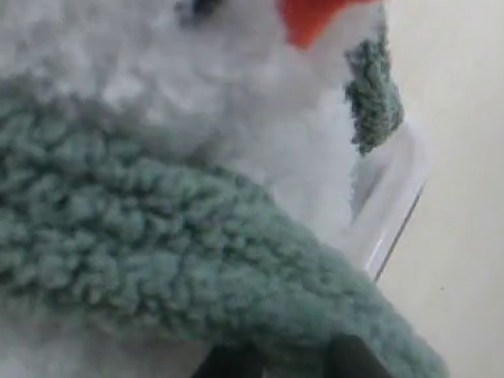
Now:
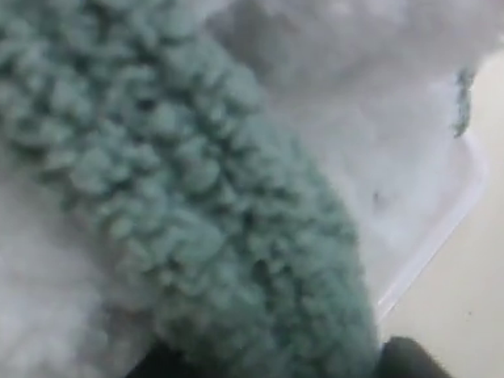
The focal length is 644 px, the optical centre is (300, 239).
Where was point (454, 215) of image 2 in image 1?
[408, 198]
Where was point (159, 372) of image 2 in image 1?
on the gripper
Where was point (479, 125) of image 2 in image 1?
[416, 104]
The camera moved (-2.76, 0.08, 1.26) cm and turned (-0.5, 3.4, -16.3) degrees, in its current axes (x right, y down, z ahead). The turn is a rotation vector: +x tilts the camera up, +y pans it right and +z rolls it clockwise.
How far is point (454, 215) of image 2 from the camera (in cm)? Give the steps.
Same point in image 1: (408, 198)
Lens distortion: small
Corrected for the turn = (408, 198) rotated by (0.5, -3.4, 16.3) degrees = (377, 219)
Parallax in x = 377 - 454 = -77 px
Pixels from centre = 377 - 300 = 77 px
Depth = (focal length * move right - pixels from centre * move ahead) / parallax = (644 * (-2.76) - 77 * 1.26) / (-77) = (-1777.44 - 97.02) / (-77) = -1874.46 / (-77) = 24.3 cm
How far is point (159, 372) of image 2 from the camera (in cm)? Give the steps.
Same point in image 1: it moves with the camera, so can't triangulate
Depth by eye ≈ 9.8 cm
